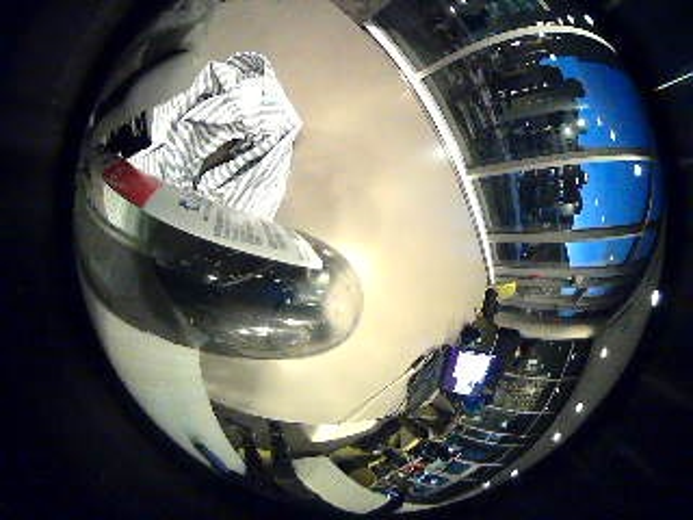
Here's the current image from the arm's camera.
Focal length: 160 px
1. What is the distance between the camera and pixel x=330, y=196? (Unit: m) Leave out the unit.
0.279
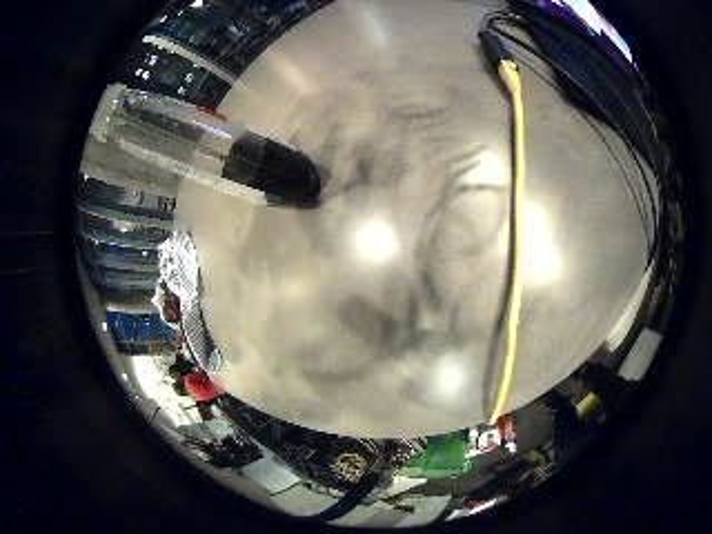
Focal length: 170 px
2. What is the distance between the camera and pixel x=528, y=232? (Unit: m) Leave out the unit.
0.081
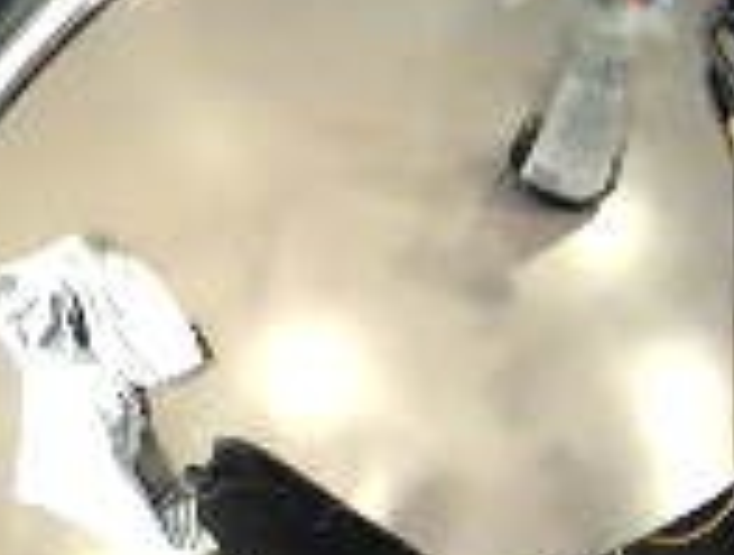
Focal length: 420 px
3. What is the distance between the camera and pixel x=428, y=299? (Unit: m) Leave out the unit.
0.377
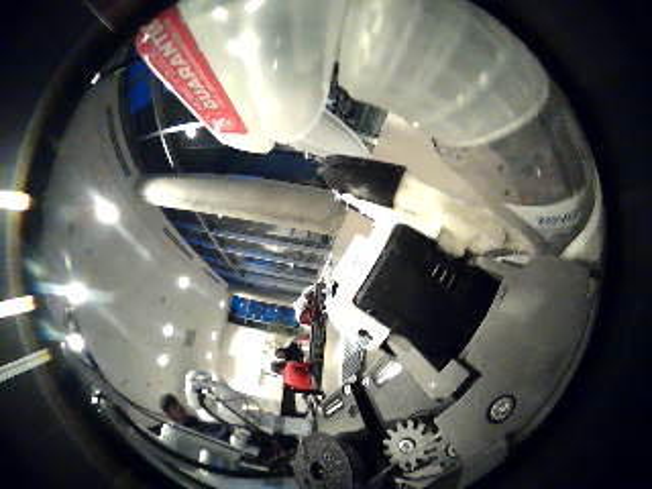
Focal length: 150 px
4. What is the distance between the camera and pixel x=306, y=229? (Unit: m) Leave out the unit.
2.008
